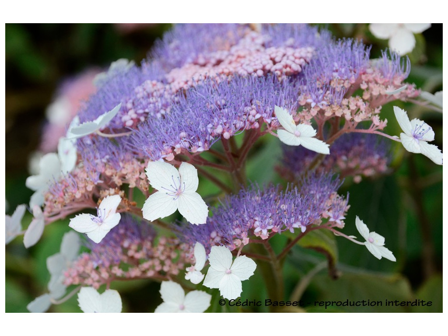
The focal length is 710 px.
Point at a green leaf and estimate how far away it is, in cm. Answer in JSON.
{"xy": [361, 291], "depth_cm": 38.2}
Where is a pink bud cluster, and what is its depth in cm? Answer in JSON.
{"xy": [130, 262], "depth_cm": 32.8}
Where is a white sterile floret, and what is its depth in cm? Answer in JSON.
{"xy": [174, 193], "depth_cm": 28.2}
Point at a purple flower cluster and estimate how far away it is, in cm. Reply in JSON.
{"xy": [267, 211], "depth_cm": 29.0}
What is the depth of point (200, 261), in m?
0.292
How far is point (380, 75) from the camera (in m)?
0.314
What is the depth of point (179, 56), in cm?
35.1
